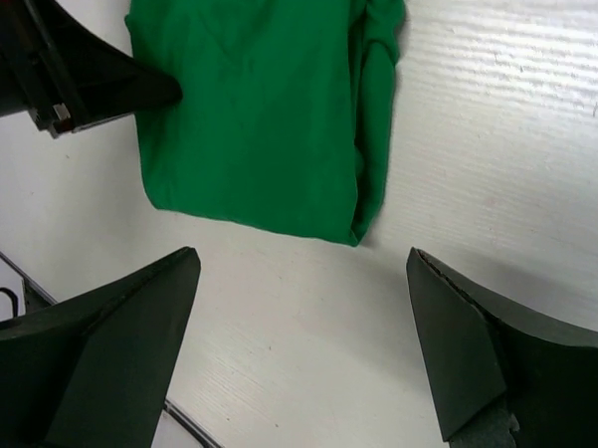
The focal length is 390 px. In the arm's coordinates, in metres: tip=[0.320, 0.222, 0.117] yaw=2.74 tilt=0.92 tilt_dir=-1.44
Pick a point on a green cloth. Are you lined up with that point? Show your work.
Green cloth: at (282, 57)
Where the gripper would land if lowered straight down: (403, 223)
Gap right in the image ≈ -0.073 m
Gap up in the image ≈ 0.101 m
Image right, in the arm's axes = (cos(yaw), sin(yaw)) = (cos(2.74), sin(2.74)) = (-0.920, 0.391)
Image up, in the arm's axes = (-sin(yaw), cos(yaw)) = (-0.391, -0.920)
Move = gap right × image right + gap up × image up = -0.073 × (-0.920, 0.391) + 0.101 × (-0.391, -0.920) = (0.028, -0.121) m
New position = tip + move = (0.320, 0.222) + (0.028, -0.121) = (0.348, 0.101) m
Length of the move = √(0.028² + (-0.121)²) = 0.124 m
Lined up (within 0.02 m)? 0.124 ≥ 0.02, so no
